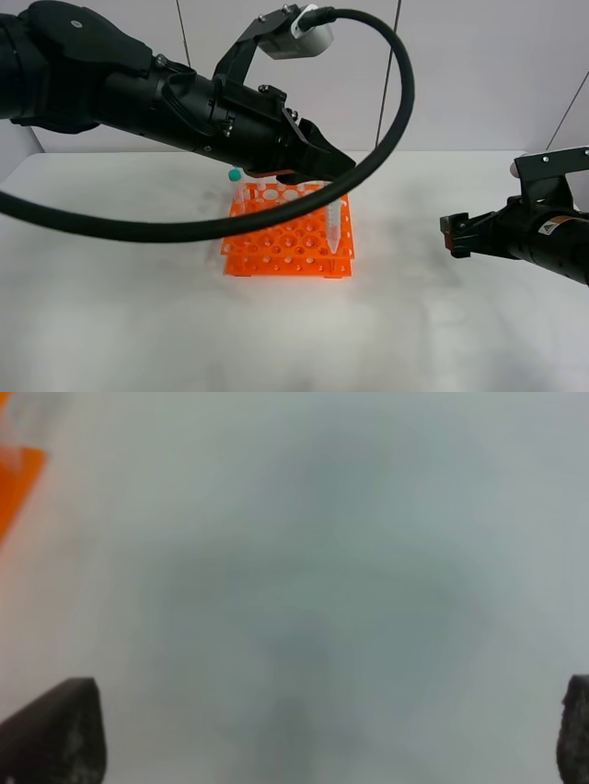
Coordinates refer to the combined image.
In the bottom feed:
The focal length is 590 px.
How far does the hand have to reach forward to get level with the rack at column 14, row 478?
Estimated 19.3 cm.
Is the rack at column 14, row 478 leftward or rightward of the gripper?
For the rack at column 14, row 478, it's left.
